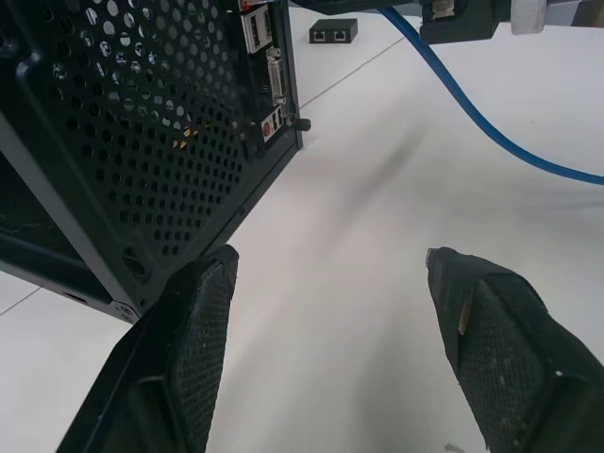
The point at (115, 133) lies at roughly 5.7 inches from the camera.
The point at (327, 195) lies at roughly 10.2 inches from the camera.
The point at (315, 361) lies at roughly 6.6 inches from the camera.
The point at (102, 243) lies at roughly 6.0 inches from the camera.
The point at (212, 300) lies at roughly 3.2 inches from the camera.
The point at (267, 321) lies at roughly 7.4 inches from the camera.
